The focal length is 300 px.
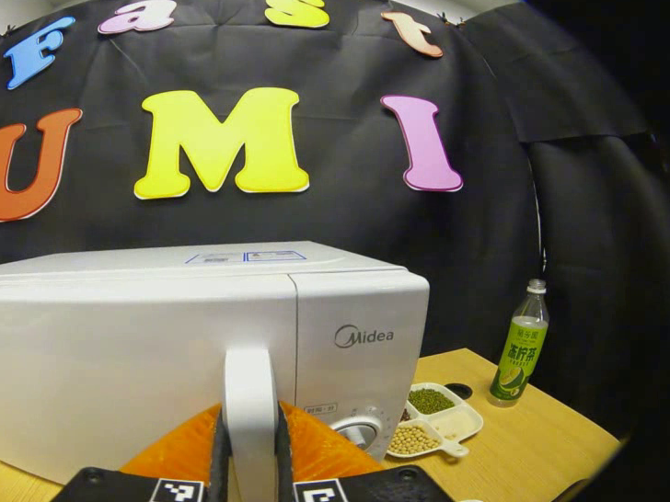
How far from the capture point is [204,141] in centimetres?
51.4

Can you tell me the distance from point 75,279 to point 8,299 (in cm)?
4.5

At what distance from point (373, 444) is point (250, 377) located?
0.404 ft

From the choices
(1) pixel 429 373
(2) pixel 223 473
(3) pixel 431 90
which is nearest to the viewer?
(2) pixel 223 473

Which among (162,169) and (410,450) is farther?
(162,169)

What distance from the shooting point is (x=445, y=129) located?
678 mm

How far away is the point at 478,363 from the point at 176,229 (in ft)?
2.17

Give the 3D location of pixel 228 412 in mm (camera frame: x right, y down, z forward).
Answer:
(-38, 72, 93)

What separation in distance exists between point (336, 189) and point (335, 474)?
576mm

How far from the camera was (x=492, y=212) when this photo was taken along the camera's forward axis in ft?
2.32

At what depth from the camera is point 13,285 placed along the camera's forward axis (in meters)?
0.09

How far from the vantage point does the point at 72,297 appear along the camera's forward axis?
95mm

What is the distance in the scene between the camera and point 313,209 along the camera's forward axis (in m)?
0.59

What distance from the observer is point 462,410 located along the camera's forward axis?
333 mm

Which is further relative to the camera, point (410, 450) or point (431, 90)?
point (431, 90)

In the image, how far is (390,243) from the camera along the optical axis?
2.053 ft

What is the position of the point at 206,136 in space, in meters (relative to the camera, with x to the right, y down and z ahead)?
(-0.242, -0.273, 0.516)
